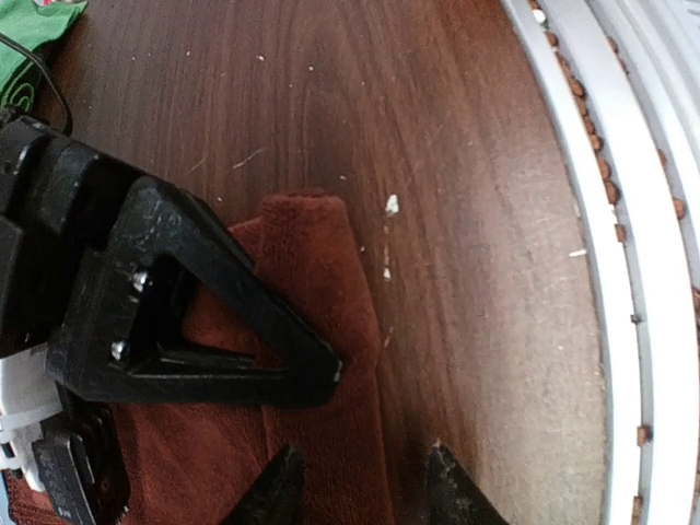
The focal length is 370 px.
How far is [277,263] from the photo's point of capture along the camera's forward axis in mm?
104

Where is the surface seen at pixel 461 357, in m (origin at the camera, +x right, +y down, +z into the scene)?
(0.035, 0.028, 0.120)

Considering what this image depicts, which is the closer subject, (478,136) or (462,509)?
(462,509)

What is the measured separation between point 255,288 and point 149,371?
0.133 feet

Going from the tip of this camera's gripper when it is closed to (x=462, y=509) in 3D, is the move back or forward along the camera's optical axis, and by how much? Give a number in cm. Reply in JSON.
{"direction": "back", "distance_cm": 3.0}

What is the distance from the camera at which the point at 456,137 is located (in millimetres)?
129

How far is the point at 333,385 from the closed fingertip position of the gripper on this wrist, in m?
0.026

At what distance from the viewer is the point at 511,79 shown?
12.6cm

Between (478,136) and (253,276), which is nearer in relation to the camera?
(253,276)

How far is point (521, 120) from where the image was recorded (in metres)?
0.123

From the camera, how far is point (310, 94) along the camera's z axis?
147 millimetres

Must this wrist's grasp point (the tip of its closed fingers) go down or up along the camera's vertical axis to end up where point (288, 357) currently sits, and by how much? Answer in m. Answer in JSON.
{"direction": "up", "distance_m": 0.029}

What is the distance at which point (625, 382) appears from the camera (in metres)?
0.103

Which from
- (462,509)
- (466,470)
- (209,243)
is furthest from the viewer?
(466,470)

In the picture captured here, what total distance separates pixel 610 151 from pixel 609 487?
4.96 inches

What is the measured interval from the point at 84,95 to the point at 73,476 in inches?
10.18

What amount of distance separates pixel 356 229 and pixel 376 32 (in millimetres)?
95

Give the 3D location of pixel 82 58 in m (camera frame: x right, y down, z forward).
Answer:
(-0.238, -0.185, 0.217)

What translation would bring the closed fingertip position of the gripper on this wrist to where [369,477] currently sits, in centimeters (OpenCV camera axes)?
(0.2, 1.8, 2.2)

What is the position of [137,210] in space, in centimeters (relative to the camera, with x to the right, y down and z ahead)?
(-5.5, -1.6, 7.9)

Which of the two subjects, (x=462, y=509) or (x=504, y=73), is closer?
(x=462, y=509)

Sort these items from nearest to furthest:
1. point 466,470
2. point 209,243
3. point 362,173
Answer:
point 209,243 < point 466,470 < point 362,173

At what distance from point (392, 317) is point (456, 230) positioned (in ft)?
0.125

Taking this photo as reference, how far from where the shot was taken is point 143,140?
0.172 meters

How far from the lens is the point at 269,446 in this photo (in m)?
0.119

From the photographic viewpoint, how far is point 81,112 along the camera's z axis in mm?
200

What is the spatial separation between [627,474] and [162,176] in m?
0.244
